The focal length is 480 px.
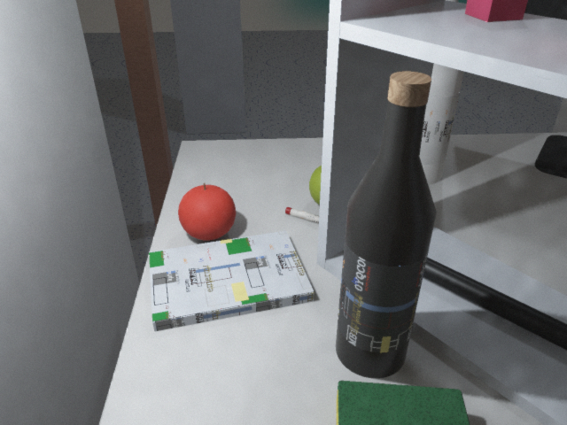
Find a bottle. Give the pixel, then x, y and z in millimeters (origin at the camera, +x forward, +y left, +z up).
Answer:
(387,240), at (395, -86, -23)

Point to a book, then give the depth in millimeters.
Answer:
(225, 280), 594 millimeters

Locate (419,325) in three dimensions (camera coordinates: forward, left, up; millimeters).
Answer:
(533, -151, -126)

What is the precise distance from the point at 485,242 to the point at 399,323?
300 mm

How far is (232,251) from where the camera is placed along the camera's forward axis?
2.101 ft

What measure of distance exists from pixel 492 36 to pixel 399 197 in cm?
16.7

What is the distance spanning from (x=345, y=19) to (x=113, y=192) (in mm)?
693

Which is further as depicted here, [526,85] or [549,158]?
[549,158]

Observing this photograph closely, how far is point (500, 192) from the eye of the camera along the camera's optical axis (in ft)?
2.614

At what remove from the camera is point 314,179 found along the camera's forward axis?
726 millimetres

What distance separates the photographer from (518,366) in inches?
19.16

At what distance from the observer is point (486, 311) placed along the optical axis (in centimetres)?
55.1

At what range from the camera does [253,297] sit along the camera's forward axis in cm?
56.9

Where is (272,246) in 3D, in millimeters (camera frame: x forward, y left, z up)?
(650, 15, -46)

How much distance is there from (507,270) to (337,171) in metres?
0.257

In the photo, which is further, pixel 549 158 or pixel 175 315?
pixel 549 158

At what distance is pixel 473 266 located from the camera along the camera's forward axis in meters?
0.617

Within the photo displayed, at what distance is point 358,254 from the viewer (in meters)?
0.419

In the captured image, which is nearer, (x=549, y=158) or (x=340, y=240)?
(x=340, y=240)
